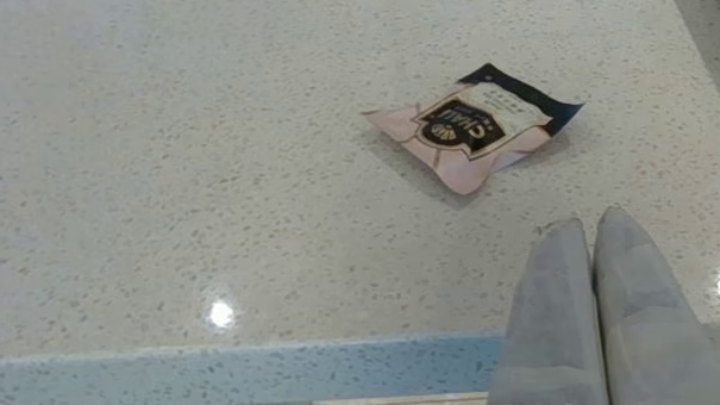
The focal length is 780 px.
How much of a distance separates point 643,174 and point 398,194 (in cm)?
12.0

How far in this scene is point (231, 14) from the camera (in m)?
0.55

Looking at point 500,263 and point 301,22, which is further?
point 301,22

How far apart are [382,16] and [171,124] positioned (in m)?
0.16

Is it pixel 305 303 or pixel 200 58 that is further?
pixel 200 58

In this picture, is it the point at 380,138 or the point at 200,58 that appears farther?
the point at 200,58

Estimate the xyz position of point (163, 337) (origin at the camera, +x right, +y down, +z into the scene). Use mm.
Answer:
(-76, 54, 324)

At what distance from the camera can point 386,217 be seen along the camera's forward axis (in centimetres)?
36.3

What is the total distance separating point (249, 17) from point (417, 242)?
259 mm

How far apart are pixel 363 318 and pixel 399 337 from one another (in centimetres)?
1.9

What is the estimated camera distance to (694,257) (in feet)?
1.03

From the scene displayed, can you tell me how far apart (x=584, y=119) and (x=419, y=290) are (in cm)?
15.0

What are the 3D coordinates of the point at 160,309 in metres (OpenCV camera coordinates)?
(-0.080, 0.044, 0.337)

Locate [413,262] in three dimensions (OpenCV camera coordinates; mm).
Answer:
(24, 26, 336)

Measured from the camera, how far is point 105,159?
0.43 m

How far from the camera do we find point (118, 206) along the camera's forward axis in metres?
0.40

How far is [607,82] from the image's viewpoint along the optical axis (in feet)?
1.42

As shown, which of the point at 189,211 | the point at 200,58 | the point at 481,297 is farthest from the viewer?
the point at 200,58

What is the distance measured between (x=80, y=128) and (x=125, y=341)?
17.0 cm

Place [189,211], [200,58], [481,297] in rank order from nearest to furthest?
[481,297]
[189,211]
[200,58]

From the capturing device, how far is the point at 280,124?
0.43 meters

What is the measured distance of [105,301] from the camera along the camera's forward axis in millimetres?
347

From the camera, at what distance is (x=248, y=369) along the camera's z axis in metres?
0.32
